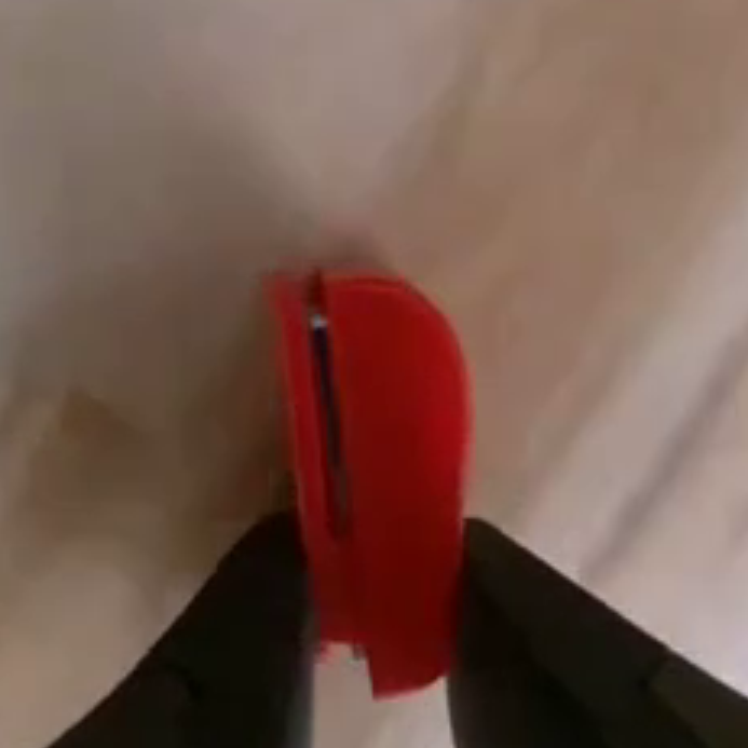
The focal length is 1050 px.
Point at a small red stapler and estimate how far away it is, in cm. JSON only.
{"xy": [374, 471], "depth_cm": 9.3}
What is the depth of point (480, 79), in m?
0.10
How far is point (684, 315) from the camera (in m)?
0.12
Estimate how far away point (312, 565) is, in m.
0.10
